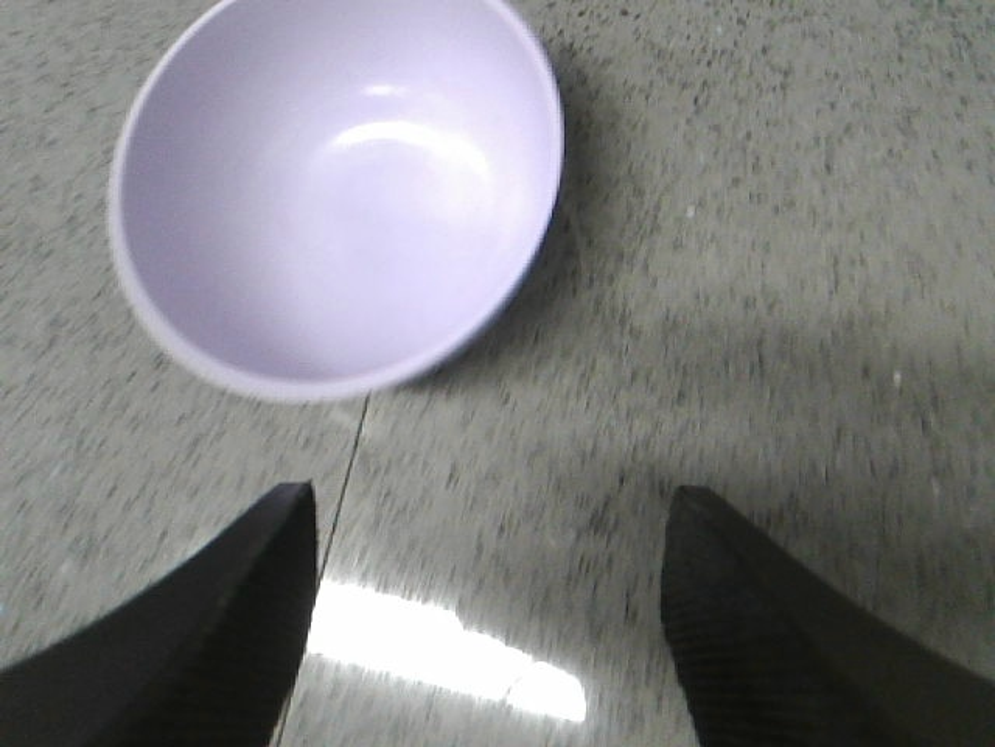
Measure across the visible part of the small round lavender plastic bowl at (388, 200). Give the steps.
Physical span ≈ 13.2 cm
Edge pixels: (109, 200), (554, 200)
Span in pixels = 554 − 109 = 445 px
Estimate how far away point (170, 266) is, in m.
0.235
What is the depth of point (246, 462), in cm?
26.7
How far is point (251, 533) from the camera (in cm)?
9.8
